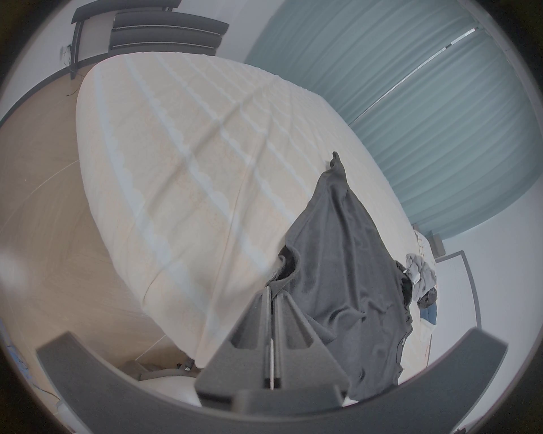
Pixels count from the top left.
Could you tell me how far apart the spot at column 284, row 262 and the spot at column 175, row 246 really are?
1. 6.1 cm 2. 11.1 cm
2
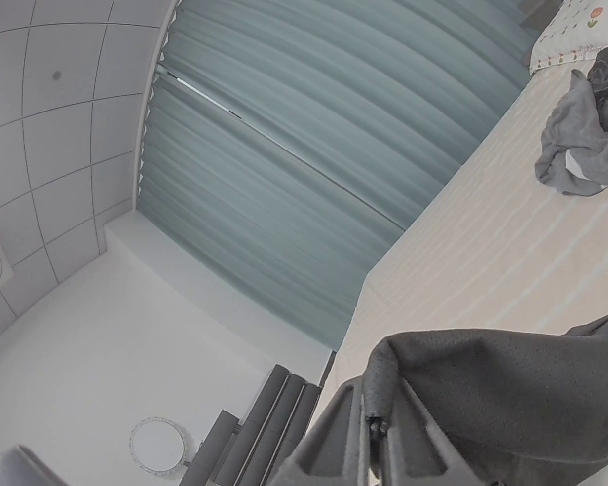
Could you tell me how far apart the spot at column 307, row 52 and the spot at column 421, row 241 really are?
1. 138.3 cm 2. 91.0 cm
1
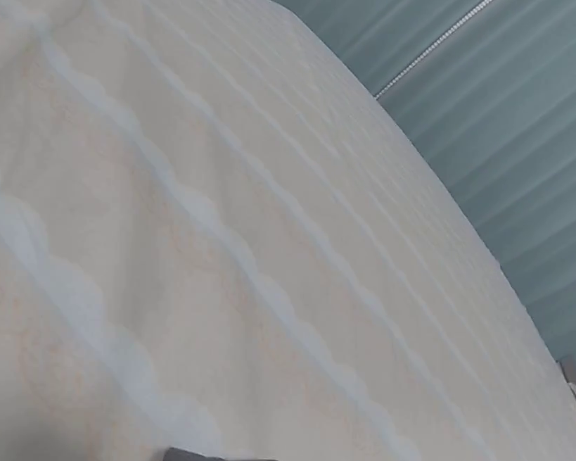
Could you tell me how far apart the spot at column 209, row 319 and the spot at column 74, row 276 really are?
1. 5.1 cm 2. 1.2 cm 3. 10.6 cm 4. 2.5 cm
1
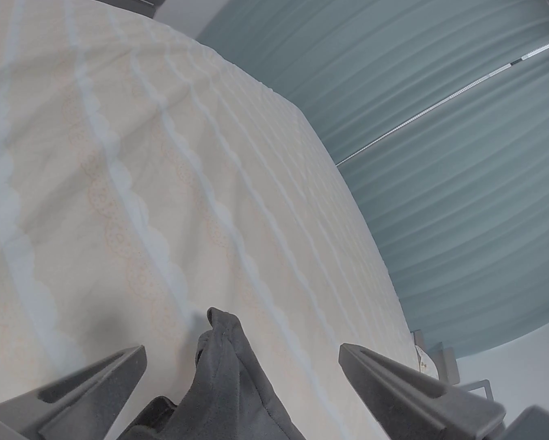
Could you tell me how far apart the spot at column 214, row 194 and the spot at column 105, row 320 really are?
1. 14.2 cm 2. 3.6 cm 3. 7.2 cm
1
